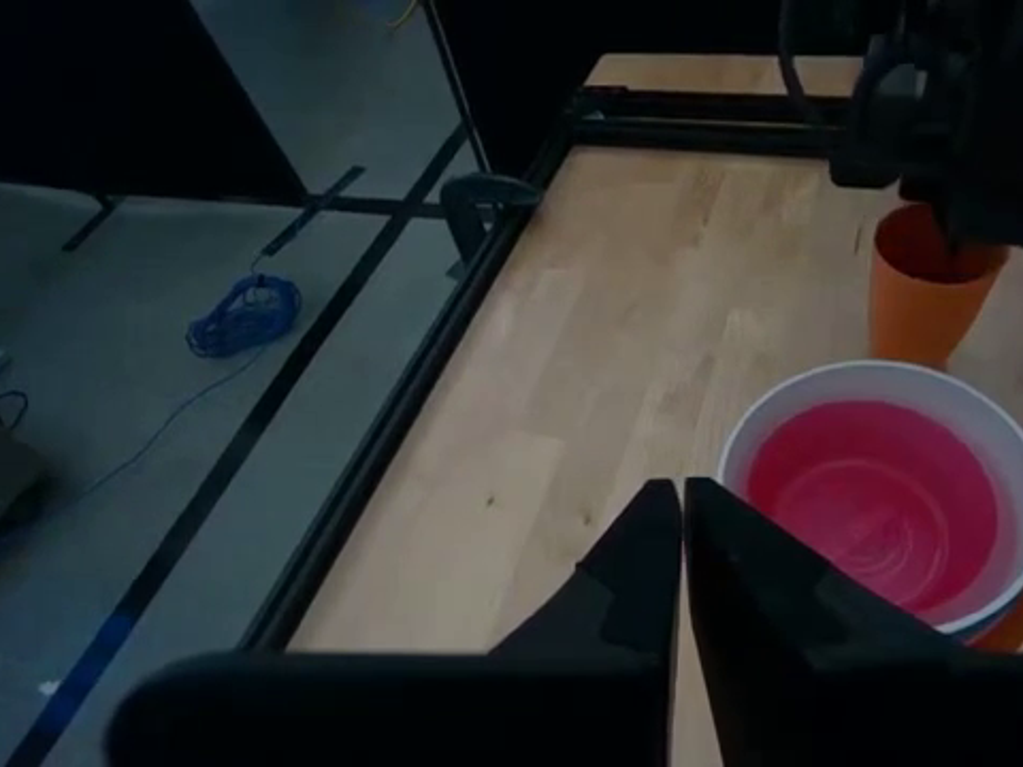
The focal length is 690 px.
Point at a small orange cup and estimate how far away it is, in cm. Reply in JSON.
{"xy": [932, 284], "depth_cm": 40.8}
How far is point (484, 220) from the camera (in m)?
0.693
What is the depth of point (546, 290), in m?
0.618
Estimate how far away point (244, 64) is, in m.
3.004
